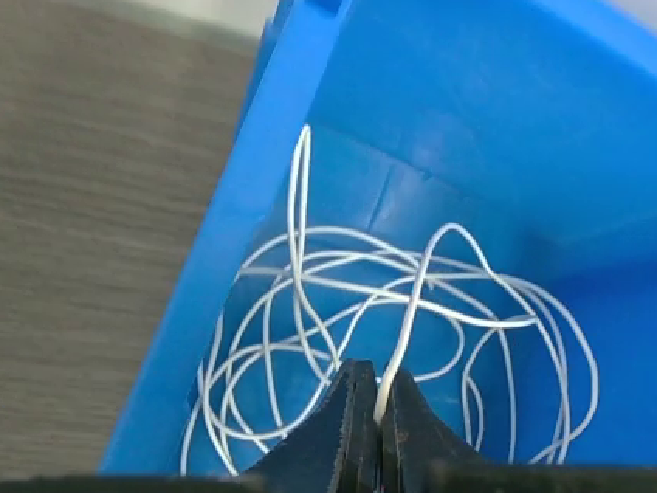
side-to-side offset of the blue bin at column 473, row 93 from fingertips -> right: 2.9cm
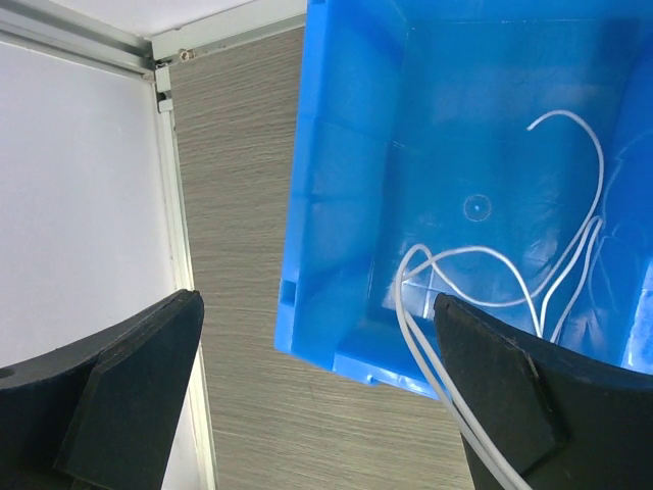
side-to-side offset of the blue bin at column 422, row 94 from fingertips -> right: 6.6cm
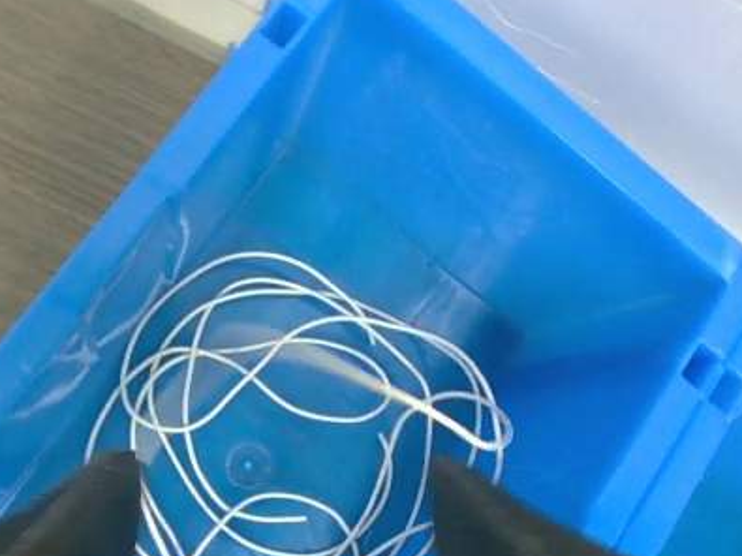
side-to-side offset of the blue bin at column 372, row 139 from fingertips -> right: 2.8cm
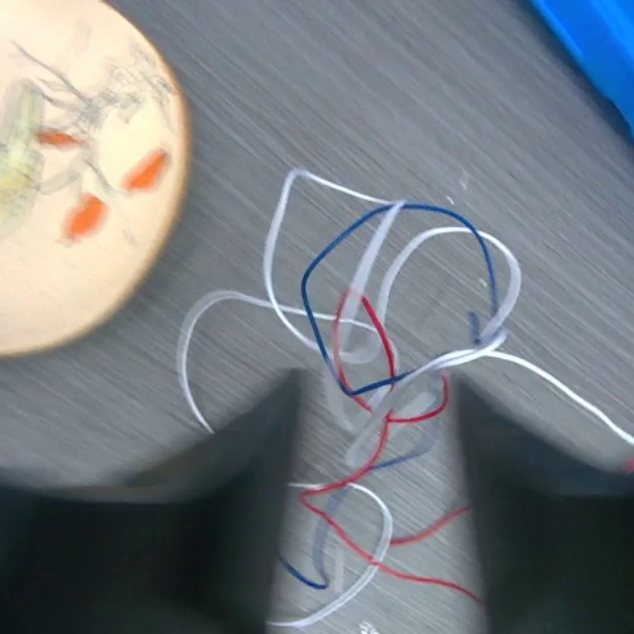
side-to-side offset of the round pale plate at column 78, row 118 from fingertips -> left: 15.7cm
